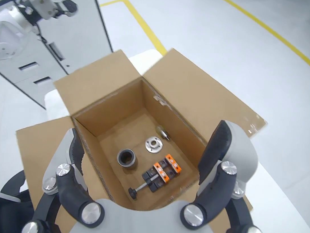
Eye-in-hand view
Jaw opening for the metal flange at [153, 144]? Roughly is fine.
6 cm
